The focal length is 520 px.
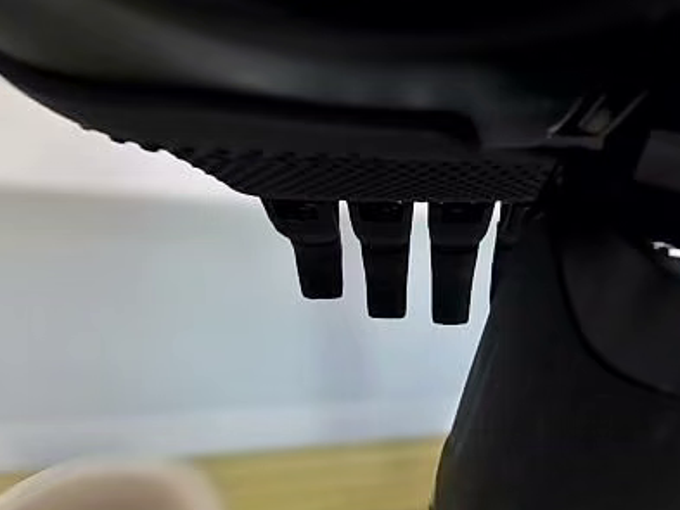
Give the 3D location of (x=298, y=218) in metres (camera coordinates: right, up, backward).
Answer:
(-0.010, 0.009, -0.144)

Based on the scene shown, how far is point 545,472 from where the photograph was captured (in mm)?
58

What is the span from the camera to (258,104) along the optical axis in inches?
2.31

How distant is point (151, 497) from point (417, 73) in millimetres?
231

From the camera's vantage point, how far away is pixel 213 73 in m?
0.06

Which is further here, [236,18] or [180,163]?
[180,163]

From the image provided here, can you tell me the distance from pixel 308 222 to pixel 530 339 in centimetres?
9.6

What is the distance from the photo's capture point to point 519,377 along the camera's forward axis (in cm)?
5.9

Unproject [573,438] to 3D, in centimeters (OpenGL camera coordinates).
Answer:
(2.7, -2.1, -5.5)

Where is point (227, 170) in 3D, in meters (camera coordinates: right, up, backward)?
(-0.016, 0.012, -0.084)

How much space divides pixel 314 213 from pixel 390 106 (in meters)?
0.09

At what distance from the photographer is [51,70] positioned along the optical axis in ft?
0.20

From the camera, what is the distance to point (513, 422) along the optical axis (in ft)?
0.20

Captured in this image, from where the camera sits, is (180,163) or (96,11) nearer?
(96,11)

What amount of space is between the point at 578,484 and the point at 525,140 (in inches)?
1.61

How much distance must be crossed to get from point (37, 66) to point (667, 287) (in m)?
0.07

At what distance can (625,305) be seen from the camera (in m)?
0.05

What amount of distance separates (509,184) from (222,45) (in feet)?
0.14

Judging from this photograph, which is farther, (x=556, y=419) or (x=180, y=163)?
(x=180, y=163)

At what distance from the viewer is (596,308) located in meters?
0.05

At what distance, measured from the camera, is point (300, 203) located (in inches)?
5.34
